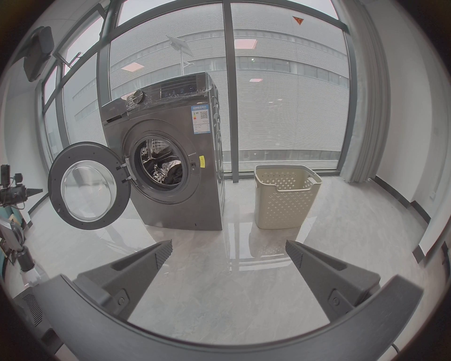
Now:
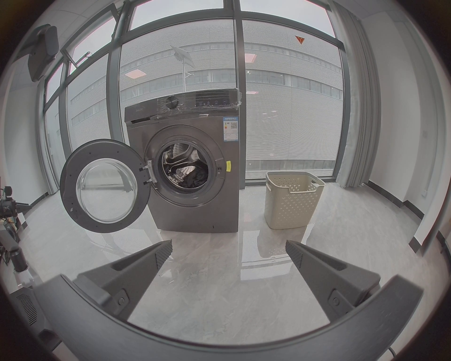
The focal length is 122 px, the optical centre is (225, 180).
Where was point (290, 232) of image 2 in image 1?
[280, 233]
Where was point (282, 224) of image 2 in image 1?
[272, 224]
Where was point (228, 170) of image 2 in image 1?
[202, 166]
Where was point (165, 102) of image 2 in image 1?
[133, 97]
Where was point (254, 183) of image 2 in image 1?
[250, 176]
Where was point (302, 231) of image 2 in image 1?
[295, 232]
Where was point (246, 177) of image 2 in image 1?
[241, 169]
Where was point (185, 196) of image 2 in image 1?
[165, 193]
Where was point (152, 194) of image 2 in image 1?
[133, 191]
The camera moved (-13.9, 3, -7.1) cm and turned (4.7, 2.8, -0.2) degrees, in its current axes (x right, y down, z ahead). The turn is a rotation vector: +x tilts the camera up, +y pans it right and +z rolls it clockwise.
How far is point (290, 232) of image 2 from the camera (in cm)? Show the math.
Match in image 1: (280, 233)
Lens distortion: too large to triangulate
Depth ≈ 76.3 cm
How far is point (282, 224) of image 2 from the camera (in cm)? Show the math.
Match in image 1: (272, 224)
Lens distortion: too large to triangulate
Depth ≈ 77.0 cm
